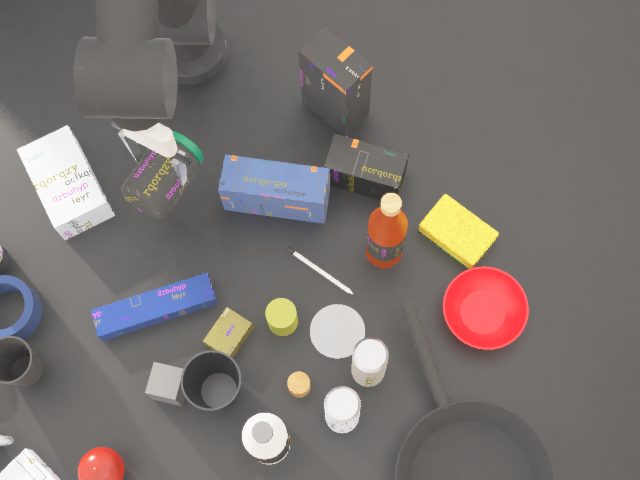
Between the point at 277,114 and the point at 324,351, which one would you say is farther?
the point at 277,114

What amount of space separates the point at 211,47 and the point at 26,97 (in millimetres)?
339

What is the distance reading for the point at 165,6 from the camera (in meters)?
1.44

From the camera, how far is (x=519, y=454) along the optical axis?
1.46 m

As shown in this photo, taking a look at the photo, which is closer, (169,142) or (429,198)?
(169,142)

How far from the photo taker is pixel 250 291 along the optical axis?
155.6cm

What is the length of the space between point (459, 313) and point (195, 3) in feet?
2.14

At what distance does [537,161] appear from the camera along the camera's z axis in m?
1.62

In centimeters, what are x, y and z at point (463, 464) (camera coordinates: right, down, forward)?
(22.1, 34.5, 146.0)

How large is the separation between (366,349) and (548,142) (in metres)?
0.52

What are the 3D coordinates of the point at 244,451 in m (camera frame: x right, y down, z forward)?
(-0.117, 0.329, 1.477)

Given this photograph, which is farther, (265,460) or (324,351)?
(324,351)

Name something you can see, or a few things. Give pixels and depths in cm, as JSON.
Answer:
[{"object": "sponge", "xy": [457, 231], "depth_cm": 154.6}, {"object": "can", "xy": [369, 361], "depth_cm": 138.1}]

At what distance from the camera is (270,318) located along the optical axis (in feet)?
4.86

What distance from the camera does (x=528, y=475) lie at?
1.45 m

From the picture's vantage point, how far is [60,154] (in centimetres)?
156.8

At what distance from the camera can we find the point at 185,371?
1.42 metres

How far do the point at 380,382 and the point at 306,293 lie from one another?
0.617 ft
